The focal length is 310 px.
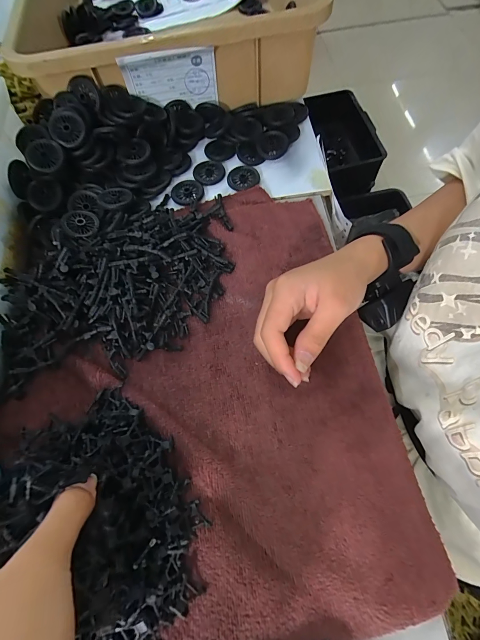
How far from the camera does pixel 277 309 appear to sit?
0.230m

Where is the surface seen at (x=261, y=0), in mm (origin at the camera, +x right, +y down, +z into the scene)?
(36, -543, 528)

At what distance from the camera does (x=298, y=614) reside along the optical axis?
0.209 meters

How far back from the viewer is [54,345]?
28.7cm

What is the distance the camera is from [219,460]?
241 millimetres

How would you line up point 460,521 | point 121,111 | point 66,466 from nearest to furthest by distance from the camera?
point 66,466 < point 460,521 < point 121,111

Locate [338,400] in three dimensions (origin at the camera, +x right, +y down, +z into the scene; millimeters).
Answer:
(83, 68, 263)

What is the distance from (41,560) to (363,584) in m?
0.200

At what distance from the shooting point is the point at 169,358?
0.287 meters

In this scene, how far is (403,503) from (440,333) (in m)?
0.132

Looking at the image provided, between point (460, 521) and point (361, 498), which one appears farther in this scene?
point (460, 521)

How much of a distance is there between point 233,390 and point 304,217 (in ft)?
0.664

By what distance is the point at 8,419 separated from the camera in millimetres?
270

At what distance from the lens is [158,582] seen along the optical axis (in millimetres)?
205

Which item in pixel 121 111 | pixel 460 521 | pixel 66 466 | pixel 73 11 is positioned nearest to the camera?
pixel 66 466

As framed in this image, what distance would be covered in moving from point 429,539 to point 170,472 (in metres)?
0.194

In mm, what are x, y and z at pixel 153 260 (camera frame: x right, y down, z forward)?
(-87, -59, 311)

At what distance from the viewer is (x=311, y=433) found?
25.5 centimetres

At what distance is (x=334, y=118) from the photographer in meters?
1.069

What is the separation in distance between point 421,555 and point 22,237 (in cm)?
45.1

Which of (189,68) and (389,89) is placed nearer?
(189,68)

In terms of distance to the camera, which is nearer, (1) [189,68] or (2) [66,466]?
(2) [66,466]

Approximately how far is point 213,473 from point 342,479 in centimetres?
10.0
